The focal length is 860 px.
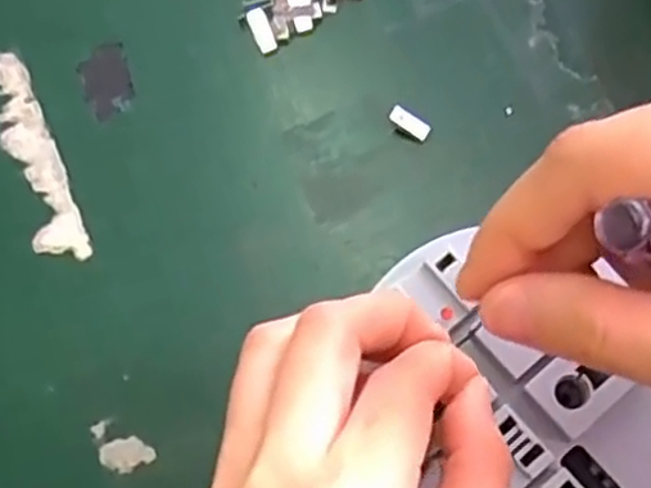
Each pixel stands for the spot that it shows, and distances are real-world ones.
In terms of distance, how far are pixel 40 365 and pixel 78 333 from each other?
0.052ft

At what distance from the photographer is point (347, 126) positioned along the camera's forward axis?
301mm

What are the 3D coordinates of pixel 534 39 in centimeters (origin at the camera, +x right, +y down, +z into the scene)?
(7.4, -7.2, 30.1)

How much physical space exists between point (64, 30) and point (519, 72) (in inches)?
6.52

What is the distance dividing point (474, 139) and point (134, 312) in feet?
0.42

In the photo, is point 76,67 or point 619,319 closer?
point 619,319

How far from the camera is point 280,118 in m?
0.30

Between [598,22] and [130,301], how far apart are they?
19.0cm

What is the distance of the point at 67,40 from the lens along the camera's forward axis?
1.055 ft

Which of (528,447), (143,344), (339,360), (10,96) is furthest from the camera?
(10,96)

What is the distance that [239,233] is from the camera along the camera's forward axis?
0.30 meters

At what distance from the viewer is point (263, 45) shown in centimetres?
31.0

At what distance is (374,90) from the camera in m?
0.30

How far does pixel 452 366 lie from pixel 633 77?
135 millimetres

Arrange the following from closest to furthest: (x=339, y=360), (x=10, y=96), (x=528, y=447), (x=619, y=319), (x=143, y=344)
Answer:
(x=619, y=319), (x=339, y=360), (x=528, y=447), (x=143, y=344), (x=10, y=96)

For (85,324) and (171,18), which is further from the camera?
(171,18)

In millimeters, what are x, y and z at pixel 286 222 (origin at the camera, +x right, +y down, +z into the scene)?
(-13, -7, 299)

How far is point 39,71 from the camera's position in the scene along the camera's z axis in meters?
0.32

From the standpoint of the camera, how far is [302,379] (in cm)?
19.9

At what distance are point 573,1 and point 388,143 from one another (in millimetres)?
85

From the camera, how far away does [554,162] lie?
0.565ft

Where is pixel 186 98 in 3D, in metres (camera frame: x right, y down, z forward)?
(-0.049, -0.052, 0.311)

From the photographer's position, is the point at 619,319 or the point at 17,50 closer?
the point at 619,319
